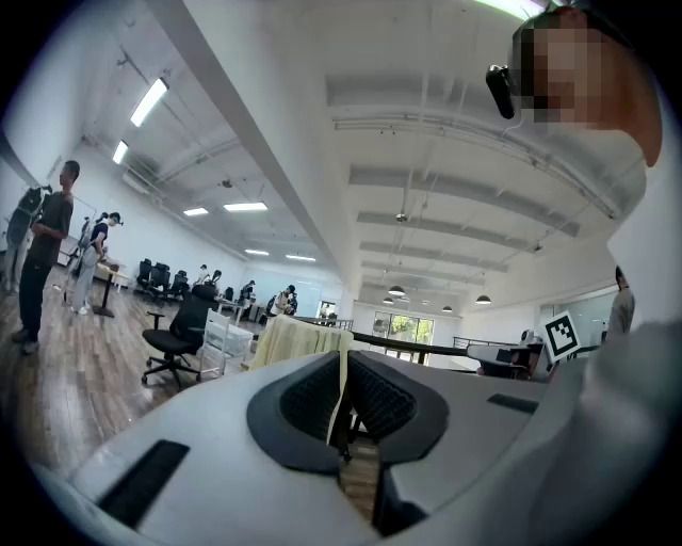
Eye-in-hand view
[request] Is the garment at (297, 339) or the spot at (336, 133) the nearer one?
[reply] Of the garment at (297, 339) and the spot at (336, 133), the one in front from the camera's view is the garment at (297, 339).
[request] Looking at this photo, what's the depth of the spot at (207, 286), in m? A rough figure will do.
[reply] The range from the camera to the spot at (207, 286) is 1.7 m.
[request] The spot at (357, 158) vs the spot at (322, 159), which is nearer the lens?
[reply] From the camera's viewpoint, the closer of the spot at (357, 158) and the spot at (322, 159) is the spot at (322, 159).
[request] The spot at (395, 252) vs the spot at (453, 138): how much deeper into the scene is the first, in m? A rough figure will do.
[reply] Compared with the spot at (453, 138), the spot at (395, 252) is farther from the lens by 3.9 m.
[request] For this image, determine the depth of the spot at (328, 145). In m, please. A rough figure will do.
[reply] The camera sees the spot at (328, 145) at a depth of 1.8 m.
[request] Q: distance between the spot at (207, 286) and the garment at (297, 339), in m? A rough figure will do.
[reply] The distance separating the spot at (207, 286) and the garment at (297, 339) is roughly 2.0 m.
